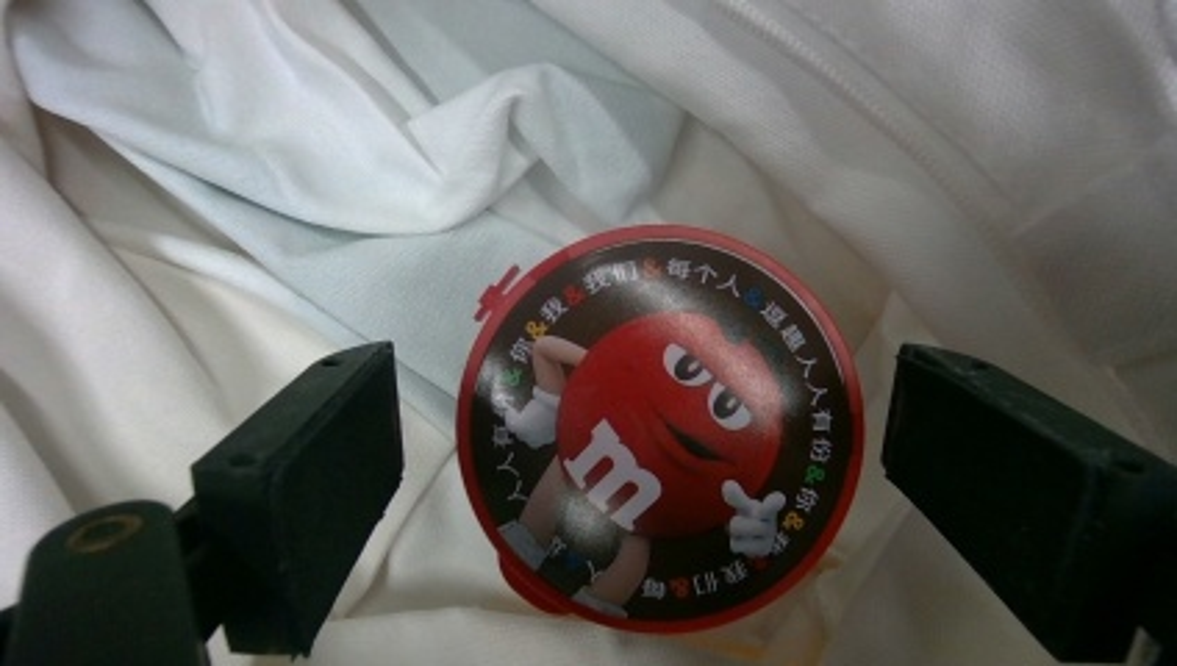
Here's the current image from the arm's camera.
To grasp the red lid, what opening width is needed in centimetres? A rough figure will do. -> 6cm
